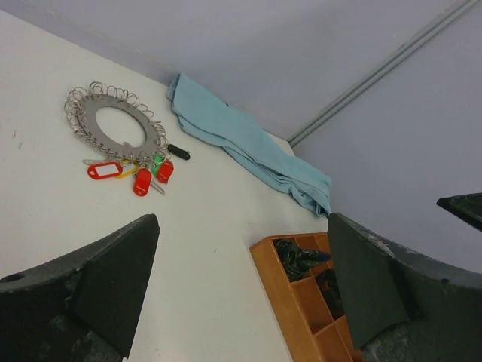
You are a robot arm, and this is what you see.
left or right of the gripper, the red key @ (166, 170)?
Left.

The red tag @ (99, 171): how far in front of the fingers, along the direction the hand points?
18.3 centimetres.

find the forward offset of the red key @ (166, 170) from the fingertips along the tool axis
24.4 centimetres.

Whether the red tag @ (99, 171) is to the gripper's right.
Nope.

